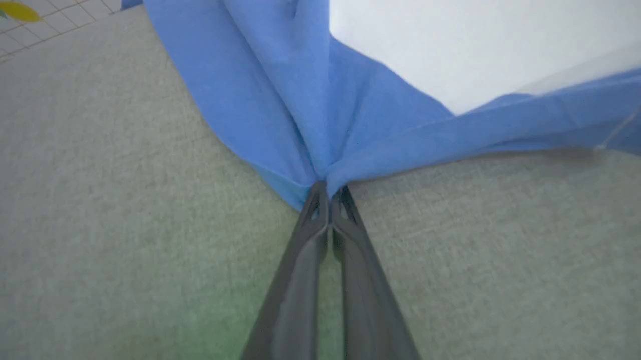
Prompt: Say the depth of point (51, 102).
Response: 15 centimetres.

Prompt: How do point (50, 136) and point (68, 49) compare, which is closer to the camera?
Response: Point (50, 136).

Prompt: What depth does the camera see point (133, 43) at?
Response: 15 centimetres.

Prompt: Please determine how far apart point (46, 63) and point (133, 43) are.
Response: 8 centimetres.

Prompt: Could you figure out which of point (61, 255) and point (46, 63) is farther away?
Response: Point (46, 63).

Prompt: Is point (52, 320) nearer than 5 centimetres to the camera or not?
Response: No.

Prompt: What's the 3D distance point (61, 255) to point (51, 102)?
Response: 11 centimetres.

